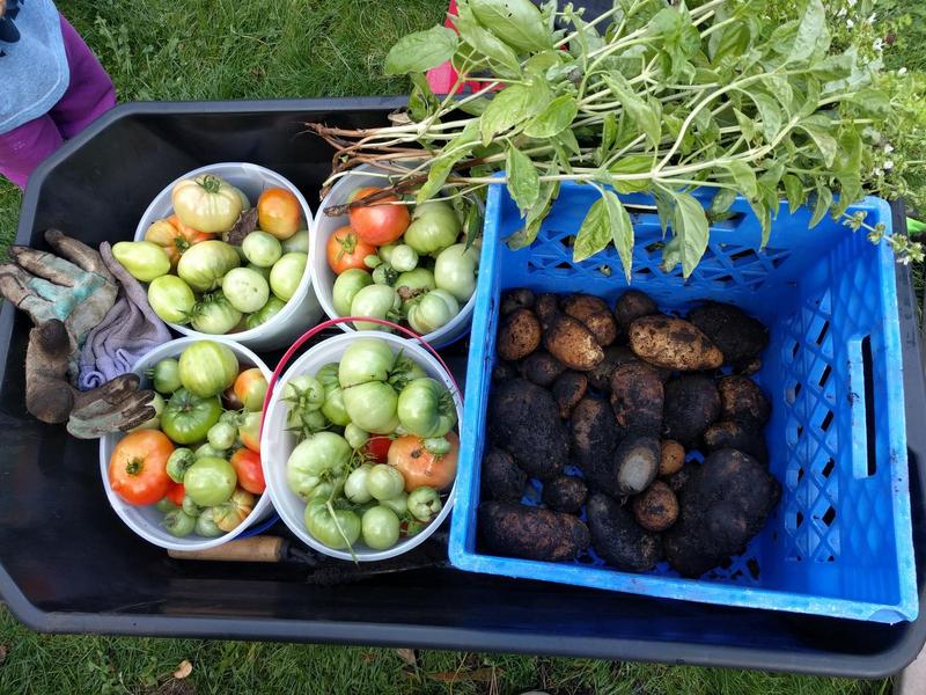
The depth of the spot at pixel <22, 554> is 695 mm.
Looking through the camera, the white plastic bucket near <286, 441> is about 762 mm away.
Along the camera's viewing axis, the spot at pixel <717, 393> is 741 mm out.
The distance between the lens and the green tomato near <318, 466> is 722 mm.
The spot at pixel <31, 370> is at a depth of 729 mm.
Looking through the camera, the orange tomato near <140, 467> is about 746 mm away.
